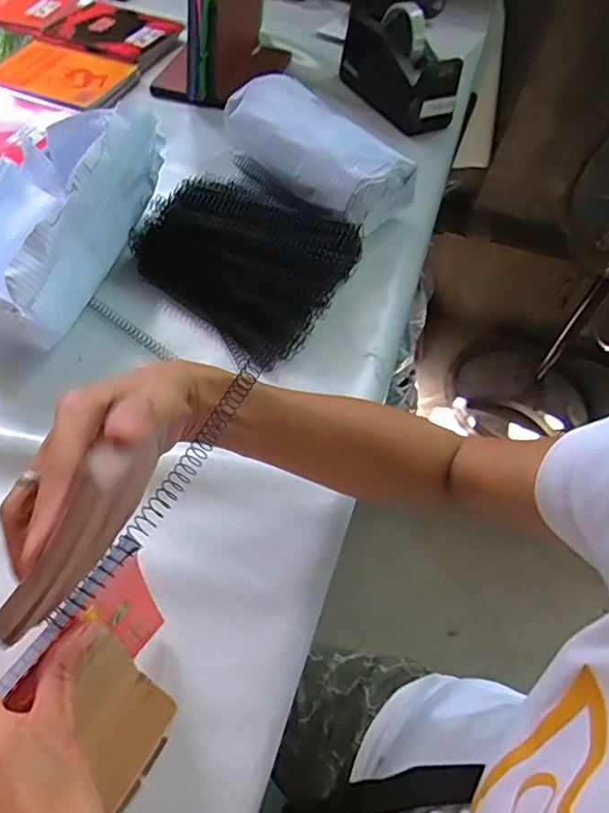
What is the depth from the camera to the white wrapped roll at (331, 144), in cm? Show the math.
Edges: (234, 93), (405, 208)
Actual size parallel to the image plane ≈ 25.5 cm
Size in pixels = √((405 − 234)² + (208 − 93)²) = 206 px
Focal length ≈ 550 px
Distance = focal length × actual size / size in pixels = 550 × 25.5 / 206 = 68.1 cm
